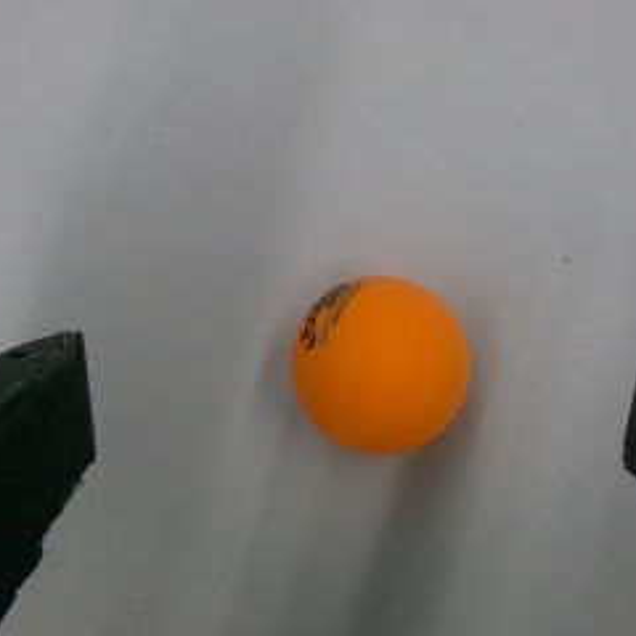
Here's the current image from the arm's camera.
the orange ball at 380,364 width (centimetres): 4
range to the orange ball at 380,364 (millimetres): 117
